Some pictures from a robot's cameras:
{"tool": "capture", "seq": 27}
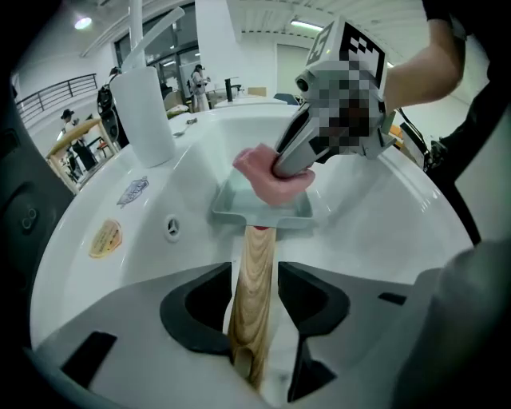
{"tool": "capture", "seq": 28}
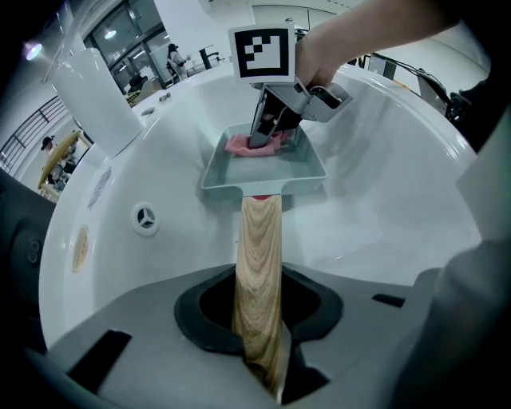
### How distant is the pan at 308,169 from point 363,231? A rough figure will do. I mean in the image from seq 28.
About 5 inches

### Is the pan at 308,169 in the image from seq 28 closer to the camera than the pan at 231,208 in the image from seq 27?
Yes

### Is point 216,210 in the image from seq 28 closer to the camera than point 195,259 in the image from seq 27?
No

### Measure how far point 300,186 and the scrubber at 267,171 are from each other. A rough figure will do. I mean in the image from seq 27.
About 2 inches

